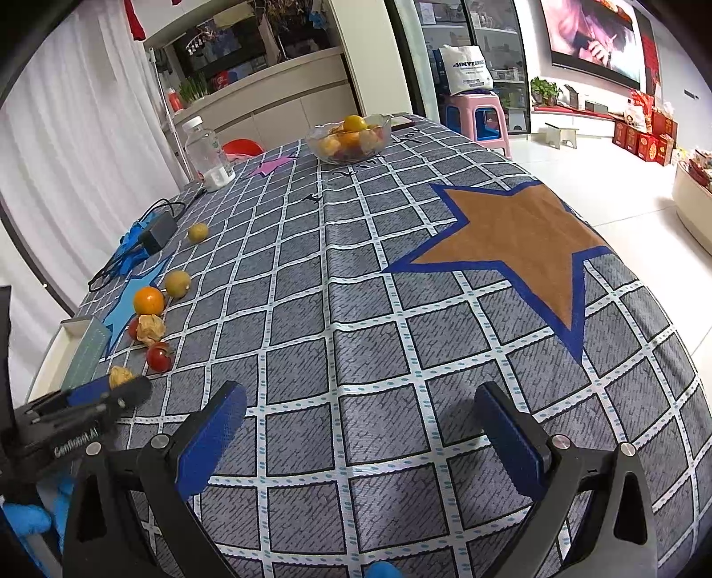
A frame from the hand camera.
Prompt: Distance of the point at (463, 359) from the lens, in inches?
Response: 5.0

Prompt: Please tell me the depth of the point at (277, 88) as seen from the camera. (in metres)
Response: 1.105

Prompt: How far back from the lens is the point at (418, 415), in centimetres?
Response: 11.4

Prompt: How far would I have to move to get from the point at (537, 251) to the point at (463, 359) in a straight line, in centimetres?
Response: 9.5

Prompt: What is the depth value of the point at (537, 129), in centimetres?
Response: 155.7

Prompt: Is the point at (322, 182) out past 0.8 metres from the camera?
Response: No

